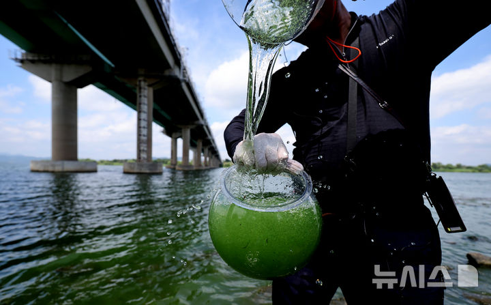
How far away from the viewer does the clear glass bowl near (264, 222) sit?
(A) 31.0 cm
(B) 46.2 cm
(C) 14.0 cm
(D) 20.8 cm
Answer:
B
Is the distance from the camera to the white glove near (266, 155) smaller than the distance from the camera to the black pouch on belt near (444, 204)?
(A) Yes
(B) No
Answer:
A
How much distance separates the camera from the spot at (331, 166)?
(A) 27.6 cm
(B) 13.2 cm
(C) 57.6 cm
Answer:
C
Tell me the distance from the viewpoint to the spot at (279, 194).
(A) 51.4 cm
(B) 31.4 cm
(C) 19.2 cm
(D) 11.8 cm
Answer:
A
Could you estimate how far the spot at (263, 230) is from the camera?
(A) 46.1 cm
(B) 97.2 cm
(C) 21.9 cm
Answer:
A
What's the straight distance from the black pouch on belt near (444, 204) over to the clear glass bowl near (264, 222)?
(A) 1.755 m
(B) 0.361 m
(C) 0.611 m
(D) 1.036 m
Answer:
B
